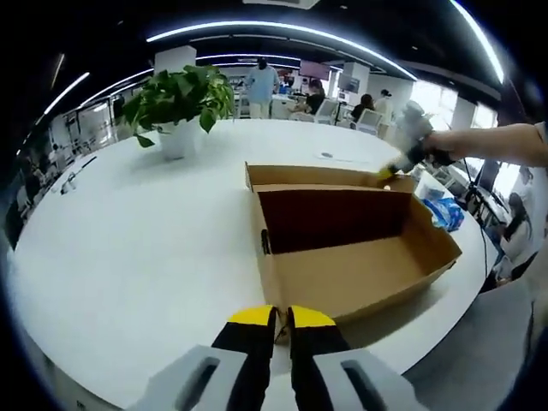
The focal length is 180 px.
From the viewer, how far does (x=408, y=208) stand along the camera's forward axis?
286mm

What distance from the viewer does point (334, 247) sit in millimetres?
277

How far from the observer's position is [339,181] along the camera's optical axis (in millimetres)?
403

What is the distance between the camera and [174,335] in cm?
15.2

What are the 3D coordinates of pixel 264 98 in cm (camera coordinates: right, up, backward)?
(-27.7, 186.7, -223.0)

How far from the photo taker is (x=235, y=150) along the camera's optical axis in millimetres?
534

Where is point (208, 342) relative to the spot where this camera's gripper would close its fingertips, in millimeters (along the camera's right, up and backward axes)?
(-80, -82, -32)

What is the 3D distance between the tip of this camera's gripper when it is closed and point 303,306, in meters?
0.092

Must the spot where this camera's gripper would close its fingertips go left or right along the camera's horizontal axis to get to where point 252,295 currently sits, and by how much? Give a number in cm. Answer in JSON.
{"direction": "left", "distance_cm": 3.5}

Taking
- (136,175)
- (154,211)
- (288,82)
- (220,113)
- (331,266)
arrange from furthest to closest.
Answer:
(288,82)
(220,113)
(136,175)
(154,211)
(331,266)

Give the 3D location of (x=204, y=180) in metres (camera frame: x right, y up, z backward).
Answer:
(-0.185, 0.101, -0.388)

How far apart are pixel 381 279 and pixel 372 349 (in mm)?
110

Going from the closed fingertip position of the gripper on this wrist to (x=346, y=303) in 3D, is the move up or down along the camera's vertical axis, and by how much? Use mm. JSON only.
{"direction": "down", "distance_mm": 52}

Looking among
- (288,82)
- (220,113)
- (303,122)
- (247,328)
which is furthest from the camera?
(288,82)

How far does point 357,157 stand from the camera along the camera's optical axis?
2.037 ft

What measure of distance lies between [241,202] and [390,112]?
3.856m

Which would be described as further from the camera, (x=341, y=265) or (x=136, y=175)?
(x=136, y=175)

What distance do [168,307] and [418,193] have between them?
2.364 ft

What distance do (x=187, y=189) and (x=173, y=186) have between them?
4.7 cm

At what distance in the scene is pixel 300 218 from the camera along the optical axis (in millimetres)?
252

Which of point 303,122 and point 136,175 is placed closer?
point 136,175

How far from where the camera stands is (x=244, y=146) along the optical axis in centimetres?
56.0

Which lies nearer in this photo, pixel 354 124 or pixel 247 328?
pixel 247 328

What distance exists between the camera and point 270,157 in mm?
508

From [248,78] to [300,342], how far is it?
298.7 cm

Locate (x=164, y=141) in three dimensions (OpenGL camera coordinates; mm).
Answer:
(-354, 245, -416)

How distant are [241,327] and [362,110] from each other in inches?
129.19
